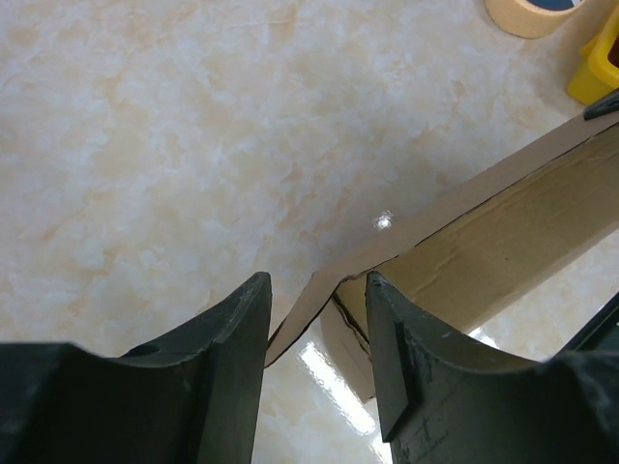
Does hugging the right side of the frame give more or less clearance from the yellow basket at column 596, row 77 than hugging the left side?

less

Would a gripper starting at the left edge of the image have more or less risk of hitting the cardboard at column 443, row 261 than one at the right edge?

less

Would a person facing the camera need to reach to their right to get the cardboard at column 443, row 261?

no

